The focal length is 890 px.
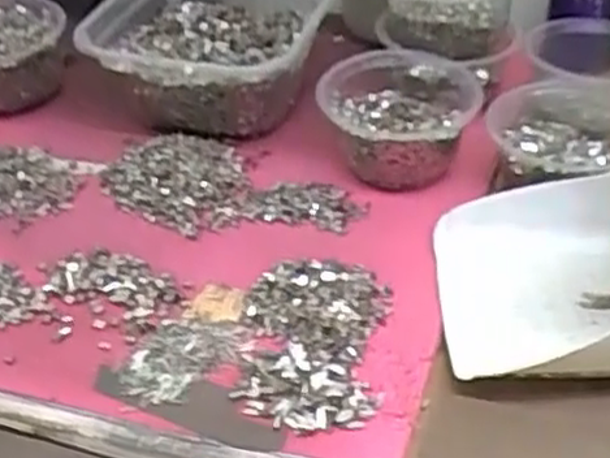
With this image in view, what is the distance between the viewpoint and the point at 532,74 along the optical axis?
2.183 feet

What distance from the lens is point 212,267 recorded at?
58.8 cm

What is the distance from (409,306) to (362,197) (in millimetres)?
112

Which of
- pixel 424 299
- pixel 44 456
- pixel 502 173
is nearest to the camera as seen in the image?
pixel 44 456

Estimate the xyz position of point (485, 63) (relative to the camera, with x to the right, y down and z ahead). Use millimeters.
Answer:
(136, -123, 666)

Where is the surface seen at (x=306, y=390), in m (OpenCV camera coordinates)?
(0.001, 0.091, 0.495)

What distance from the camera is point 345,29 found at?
0.859 m

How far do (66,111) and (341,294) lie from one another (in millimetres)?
324

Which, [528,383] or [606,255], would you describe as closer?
[528,383]

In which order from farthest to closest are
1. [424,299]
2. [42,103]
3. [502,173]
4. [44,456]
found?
[42,103]
[502,173]
[424,299]
[44,456]

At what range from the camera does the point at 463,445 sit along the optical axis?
0.486 m

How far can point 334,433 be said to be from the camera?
0.480 meters

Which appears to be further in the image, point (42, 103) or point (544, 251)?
point (42, 103)

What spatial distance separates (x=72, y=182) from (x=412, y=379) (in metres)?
0.308

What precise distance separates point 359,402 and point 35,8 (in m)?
0.463

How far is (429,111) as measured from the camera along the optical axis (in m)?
0.683

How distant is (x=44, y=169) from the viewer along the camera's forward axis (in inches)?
26.76

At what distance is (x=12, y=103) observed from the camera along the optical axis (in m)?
0.732

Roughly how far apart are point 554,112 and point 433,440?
0.311 meters

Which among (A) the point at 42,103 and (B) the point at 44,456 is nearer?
(B) the point at 44,456

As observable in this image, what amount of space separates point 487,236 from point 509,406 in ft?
0.406

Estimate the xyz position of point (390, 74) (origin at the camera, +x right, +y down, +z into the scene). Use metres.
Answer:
(0.069, -0.121, 0.711)

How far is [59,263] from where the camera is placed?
0.602 m
